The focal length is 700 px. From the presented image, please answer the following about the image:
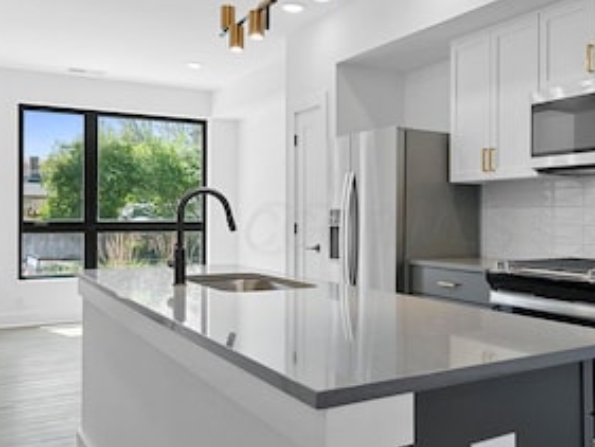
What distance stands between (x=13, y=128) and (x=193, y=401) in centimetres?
644

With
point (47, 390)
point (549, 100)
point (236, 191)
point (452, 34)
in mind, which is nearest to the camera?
point (549, 100)

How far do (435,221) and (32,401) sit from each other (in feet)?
9.02

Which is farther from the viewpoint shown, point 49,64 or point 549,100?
point 49,64

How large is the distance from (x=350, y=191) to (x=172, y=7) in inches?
74.6

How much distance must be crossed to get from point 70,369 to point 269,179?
3121 millimetres

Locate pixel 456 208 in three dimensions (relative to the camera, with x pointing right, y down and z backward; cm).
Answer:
(100, -9, -433)

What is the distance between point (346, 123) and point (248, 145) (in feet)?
11.7

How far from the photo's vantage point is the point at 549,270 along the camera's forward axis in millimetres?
3069

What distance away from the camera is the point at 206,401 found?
1798 mm

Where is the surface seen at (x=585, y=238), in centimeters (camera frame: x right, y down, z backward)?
(157, 8, -367)

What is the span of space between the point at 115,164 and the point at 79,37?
7.31ft

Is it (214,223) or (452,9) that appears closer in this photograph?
(452,9)

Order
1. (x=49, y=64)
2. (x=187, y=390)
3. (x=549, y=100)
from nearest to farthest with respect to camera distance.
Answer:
(x=187, y=390)
(x=549, y=100)
(x=49, y=64)

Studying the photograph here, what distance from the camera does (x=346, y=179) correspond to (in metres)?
4.55

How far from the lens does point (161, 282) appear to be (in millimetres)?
2753

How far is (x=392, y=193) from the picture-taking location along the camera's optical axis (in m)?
4.14

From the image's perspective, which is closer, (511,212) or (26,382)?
(511,212)

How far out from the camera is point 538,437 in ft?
4.76

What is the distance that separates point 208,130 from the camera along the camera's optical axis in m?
8.59

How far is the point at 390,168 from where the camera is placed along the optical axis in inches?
163

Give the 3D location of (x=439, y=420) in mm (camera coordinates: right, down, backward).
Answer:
(274, 377, -1325)

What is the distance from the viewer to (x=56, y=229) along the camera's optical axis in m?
7.84
